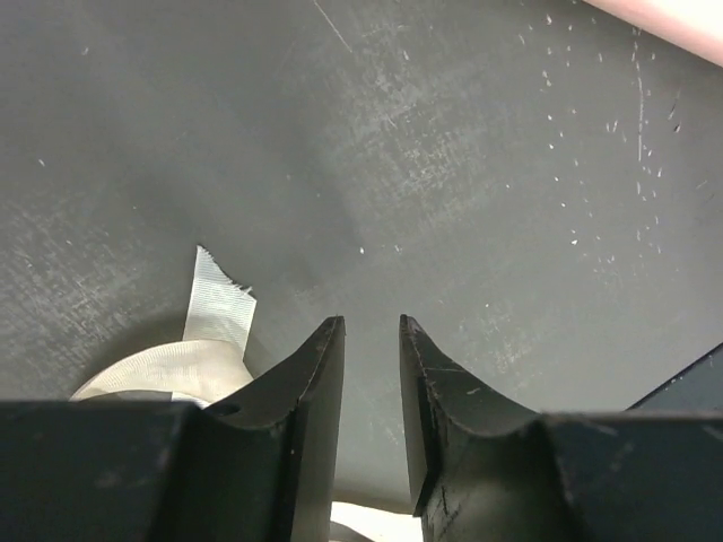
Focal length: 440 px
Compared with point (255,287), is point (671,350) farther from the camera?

Yep.

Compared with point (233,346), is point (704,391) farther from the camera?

Yep.

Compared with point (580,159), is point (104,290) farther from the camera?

Nope.

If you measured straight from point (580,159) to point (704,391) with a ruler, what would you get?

Looks like 20.5 cm.

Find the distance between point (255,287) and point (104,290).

Roughly 5.5 cm in a straight line.

